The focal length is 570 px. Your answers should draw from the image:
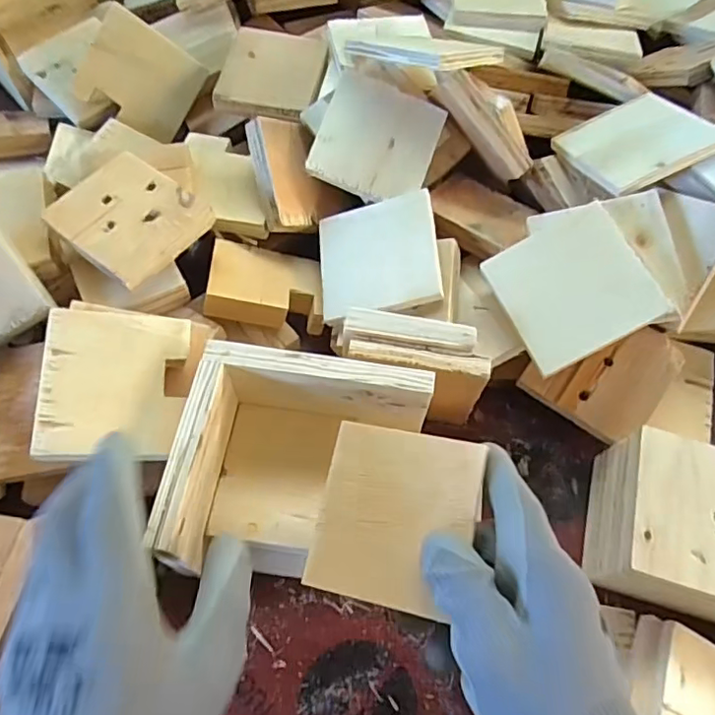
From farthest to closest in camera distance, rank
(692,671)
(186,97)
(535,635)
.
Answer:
(186,97), (692,671), (535,635)

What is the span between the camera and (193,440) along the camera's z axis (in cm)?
32.4

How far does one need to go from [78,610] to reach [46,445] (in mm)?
122

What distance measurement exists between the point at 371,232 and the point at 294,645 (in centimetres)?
29.1

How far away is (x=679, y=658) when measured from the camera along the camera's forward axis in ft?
1.086

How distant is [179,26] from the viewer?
551 mm

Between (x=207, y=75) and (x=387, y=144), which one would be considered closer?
(x=387, y=144)

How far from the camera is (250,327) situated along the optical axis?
442mm

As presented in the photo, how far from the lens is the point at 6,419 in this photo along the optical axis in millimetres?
385

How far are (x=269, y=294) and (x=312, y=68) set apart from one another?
0.231m

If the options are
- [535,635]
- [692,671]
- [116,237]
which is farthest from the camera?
[116,237]

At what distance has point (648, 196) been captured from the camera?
406 mm

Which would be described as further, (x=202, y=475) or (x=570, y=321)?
(x=570, y=321)

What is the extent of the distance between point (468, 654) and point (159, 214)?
338 millimetres

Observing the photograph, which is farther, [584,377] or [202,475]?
[584,377]

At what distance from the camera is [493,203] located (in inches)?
18.35

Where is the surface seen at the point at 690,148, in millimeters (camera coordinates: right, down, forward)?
(239, -150, 409)

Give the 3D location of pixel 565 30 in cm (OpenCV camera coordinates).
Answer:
(20.1, -31.6, 55.0)

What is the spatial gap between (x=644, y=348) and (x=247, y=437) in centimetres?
28.8

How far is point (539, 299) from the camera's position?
38.6 centimetres

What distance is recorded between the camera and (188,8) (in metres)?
0.552

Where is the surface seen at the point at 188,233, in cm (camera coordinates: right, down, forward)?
(-12.0, -8.8, 40.5)

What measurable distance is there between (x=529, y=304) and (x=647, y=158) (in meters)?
0.151
